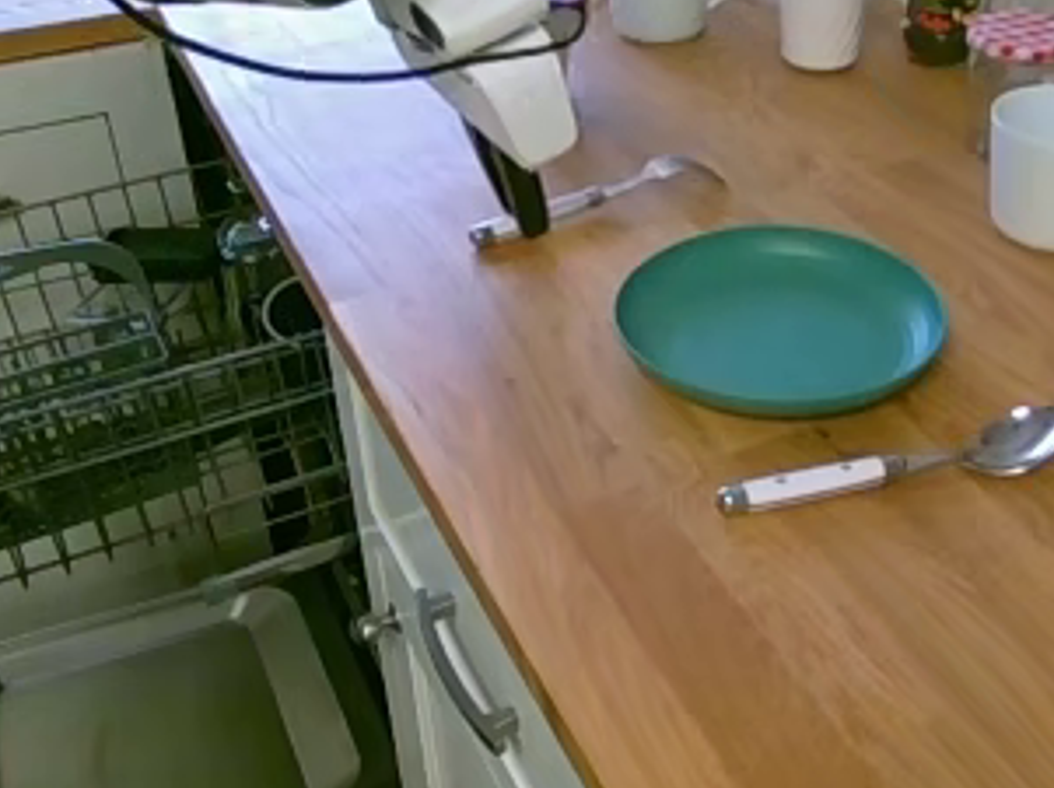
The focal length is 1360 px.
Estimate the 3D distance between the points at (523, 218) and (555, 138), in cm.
12.7
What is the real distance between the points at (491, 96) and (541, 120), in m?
0.033
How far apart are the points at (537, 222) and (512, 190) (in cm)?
3.7
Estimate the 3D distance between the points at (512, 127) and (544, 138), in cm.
2.1
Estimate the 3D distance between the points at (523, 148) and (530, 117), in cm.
1.9
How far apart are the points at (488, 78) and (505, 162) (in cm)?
11.4
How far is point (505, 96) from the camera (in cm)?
75.4
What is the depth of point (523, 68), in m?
0.754
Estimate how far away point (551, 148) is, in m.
0.781
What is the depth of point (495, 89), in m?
0.751
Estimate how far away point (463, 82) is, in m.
0.805
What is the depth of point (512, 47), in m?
0.754
